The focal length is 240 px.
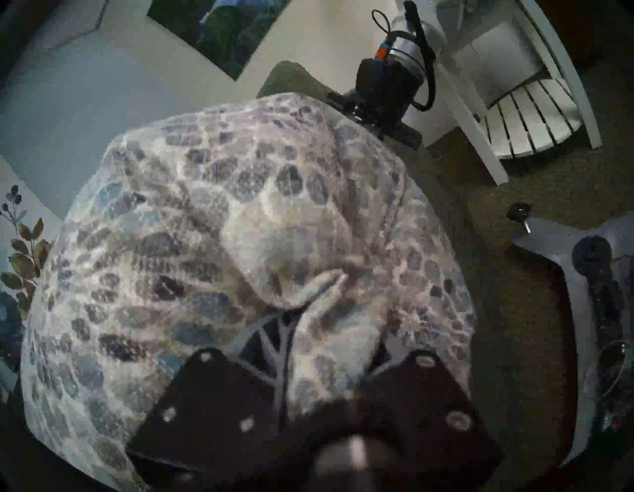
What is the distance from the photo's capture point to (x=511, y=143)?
74.2 centimetres

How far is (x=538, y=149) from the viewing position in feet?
2.078

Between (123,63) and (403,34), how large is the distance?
197.4 centimetres

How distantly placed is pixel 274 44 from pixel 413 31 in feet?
4.428

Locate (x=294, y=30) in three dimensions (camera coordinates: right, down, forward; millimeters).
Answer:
(-118, -1173, 1138)

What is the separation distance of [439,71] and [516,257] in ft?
1.945

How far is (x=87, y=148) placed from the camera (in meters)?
0.954

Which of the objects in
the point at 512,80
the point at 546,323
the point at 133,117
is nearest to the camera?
the point at 546,323

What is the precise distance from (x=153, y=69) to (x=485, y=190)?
7.049 feet

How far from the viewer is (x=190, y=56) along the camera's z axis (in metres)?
1.316

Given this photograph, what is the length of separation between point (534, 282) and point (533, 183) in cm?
39.7

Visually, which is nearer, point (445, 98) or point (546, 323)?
point (546, 323)

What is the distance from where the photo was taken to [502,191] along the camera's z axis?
31.84 inches

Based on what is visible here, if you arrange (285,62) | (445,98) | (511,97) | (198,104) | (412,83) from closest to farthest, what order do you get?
(412,83) < (285,62) < (445,98) < (511,97) < (198,104)

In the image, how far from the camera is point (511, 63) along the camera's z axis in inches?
36.60

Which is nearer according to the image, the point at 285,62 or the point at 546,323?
the point at 546,323

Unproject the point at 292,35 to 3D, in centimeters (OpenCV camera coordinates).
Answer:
(-13.1, -115.9, 116.1)

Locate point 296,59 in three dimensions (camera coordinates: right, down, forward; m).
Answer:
(-0.112, -1.069, 1.250)

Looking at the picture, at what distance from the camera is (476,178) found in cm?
95.1

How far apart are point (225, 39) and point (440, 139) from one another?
142.9 cm

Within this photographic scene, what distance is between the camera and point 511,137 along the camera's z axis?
756mm

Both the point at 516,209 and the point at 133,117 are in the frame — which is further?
the point at 133,117

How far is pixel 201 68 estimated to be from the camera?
4.481 ft
